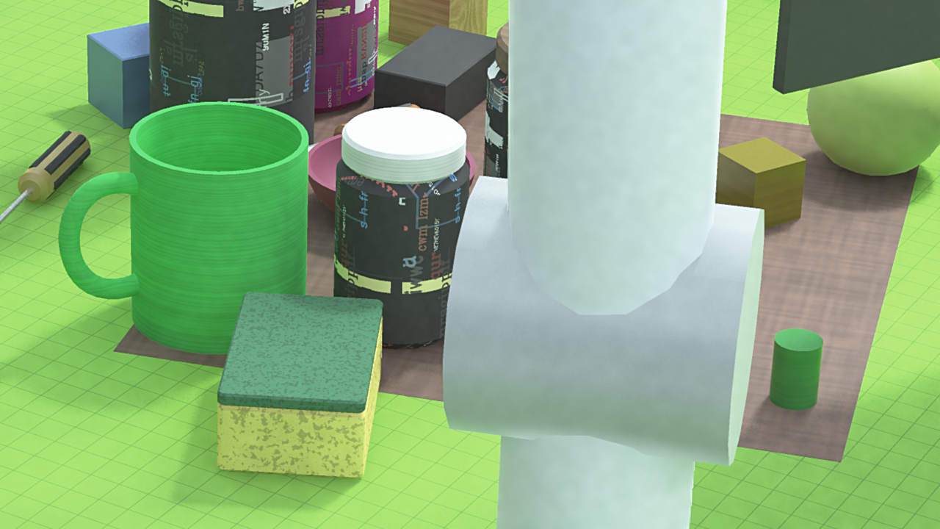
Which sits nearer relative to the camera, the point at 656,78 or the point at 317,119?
the point at 656,78

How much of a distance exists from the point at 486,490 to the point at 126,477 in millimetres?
156

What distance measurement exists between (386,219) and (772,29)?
49.2cm

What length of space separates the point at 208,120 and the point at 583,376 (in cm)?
44.9

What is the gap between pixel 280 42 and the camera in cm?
153.6

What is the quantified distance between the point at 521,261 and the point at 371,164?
1.132ft

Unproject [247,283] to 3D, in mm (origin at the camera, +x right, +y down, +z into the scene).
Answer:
(-103, 9, 1373)

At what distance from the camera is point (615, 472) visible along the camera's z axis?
1044 millimetres

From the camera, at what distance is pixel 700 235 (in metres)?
1.009

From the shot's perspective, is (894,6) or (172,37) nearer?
(894,6)

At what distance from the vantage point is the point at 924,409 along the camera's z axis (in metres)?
1.365

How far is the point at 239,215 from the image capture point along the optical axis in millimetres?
1356

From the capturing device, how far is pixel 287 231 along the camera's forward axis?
137.6 cm

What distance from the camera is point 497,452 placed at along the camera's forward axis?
1.314 metres

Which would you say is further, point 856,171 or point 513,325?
point 856,171

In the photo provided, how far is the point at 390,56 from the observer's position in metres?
1.722

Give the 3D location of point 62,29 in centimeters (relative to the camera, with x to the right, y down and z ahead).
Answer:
(-23.9, -13.8, 174.0)
